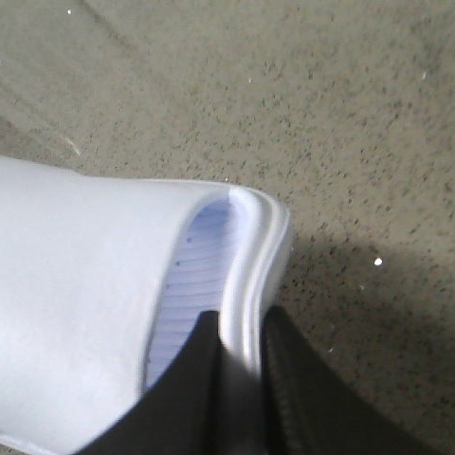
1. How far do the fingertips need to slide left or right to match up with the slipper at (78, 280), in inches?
From here, 1.9 in left.
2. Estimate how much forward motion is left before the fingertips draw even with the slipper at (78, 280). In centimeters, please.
That'd be 2.2 cm.
